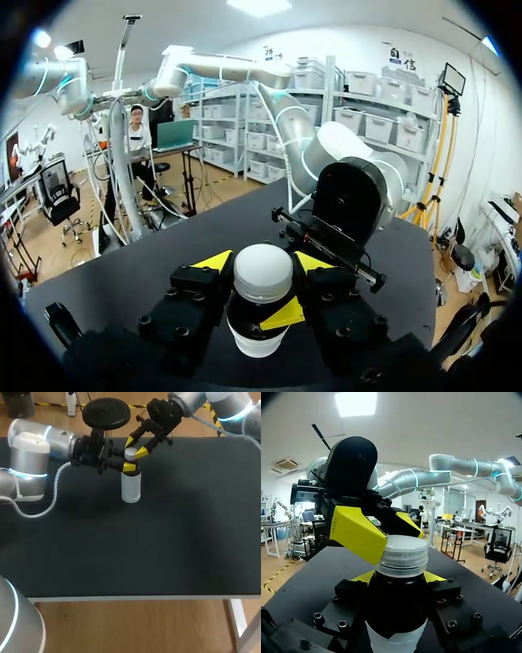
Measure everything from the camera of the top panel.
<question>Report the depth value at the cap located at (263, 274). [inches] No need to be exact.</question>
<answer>Close to 4 in.</answer>
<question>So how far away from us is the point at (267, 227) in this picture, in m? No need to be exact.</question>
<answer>0.45 m, roughly.</answer>
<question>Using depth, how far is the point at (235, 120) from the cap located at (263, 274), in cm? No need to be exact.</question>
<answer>Roughly 277 cm in a straight line.</answer>
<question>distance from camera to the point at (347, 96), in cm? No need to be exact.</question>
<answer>141 cm.</answer>
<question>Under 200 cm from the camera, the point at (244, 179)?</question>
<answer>no</answer>
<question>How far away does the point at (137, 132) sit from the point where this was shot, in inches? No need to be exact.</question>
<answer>Around 65 in.</answer>
